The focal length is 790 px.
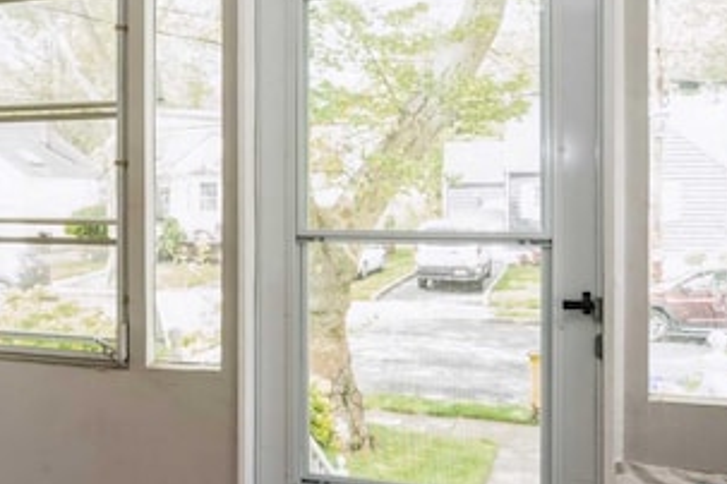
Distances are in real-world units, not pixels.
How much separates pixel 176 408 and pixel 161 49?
1145mm

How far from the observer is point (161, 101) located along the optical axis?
2459 millimetres

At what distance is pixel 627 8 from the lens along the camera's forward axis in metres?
2.13

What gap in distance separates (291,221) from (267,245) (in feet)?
0.34

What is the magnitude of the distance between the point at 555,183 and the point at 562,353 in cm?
46

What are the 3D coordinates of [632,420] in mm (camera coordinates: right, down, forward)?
(687, 461, 2180)

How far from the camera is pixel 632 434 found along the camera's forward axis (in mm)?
2180

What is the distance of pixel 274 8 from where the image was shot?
235 cm

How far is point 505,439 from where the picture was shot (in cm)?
228

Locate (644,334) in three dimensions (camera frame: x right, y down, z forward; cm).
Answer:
(72, 24, 216)

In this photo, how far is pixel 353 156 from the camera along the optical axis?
233cm

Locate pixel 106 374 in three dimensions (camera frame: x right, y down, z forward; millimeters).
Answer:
(-829, 428, 2471)

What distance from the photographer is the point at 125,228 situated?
2.45m

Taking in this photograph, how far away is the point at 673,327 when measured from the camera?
2.18 m

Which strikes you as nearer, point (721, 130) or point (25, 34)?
point (721, 130)

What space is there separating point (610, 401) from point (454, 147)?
0.79 m

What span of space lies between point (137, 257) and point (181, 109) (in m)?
0.49

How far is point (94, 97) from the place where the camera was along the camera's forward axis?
2.51 metres

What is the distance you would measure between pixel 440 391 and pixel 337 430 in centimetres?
33

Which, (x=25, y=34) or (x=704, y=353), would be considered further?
(x=25, y=34)

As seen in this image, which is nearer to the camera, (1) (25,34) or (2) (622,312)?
(2) (622,312)
